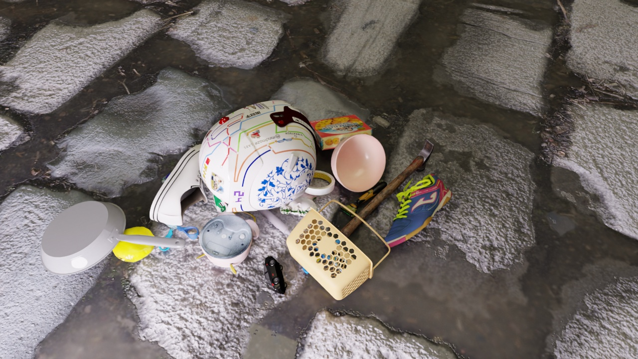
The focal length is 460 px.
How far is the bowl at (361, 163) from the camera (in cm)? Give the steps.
Opposite edges: (358, 134), (358, 192)
Physical span ≈ 15.0 cm
Apparent span = 192 - 134 = 58 px
Distance = focal length * physical span / apparent span = 460 * 15.0 / 58 = 119.0 cm
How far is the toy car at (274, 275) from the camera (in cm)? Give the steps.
Opposite edges: (269, 255), (279, 293)
Physical span ≈ 8.5 cm
Apparent span = sqrt((279 - 269)^2 + (293 - 255)^2) = 39 px
Distance = focal length * physical span / apparent span = 460 * 8.5 / 39 = 100.3 cm
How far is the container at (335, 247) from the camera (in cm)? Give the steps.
Opposite edges: (306, 213), (371, 278)
Physical span ≈ 20.1 cm
Apparent span = sqrt((371 - 306)^2 + (278 - 213)^2) = 92 px
Distance = focal length * physical span / apparent span = 460 * 20.1 / 92 = 100.5 cm
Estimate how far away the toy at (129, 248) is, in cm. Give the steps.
Opposite edges: (114, 247), (153, 247)
Physical span ≈ 9.1 cm
Apparent span = 153 - 114 = 39 px
Distance = focal length * physical span / apparent span = 460 * 9.1 / 39 = 107.3 cm
